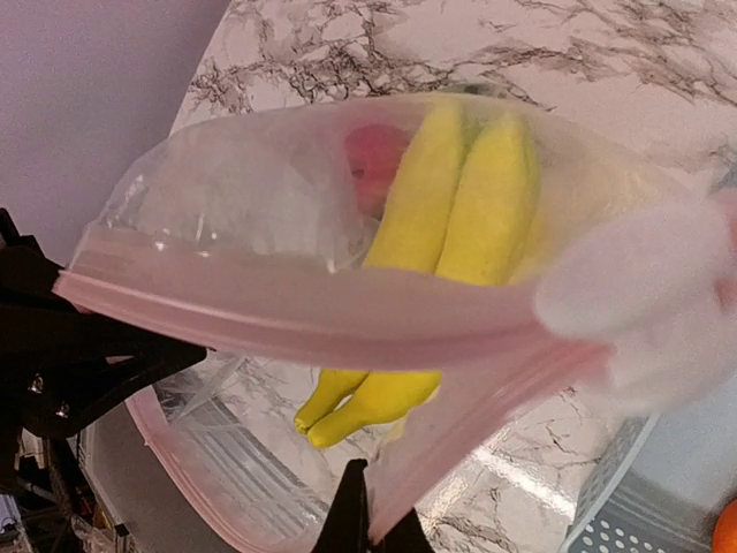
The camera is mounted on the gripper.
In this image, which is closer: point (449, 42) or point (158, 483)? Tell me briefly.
Point (449, 42), I think.
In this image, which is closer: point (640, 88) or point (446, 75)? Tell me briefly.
Point (640, 88), I think.
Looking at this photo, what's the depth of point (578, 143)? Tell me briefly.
Close to 0.259 m.
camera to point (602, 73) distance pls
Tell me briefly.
Looks like 0.249 m.
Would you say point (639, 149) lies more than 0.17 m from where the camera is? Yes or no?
yes
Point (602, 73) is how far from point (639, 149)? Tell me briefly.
About 0.070 m.
